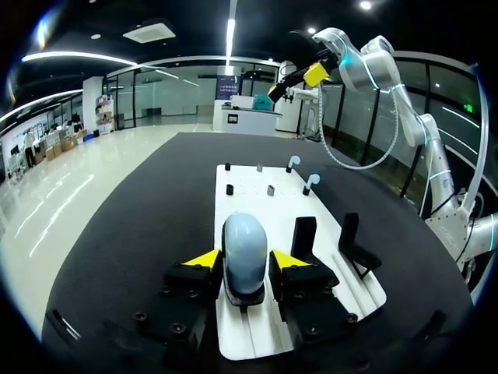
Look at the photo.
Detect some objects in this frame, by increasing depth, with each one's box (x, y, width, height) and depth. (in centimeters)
white board: [214, 165, 173, 196], 24.0 cm
white reception desk: [220, 107, 62, 29], 232.8 cm
dark banner: [216, 76, 25, 25], 349.4 cm

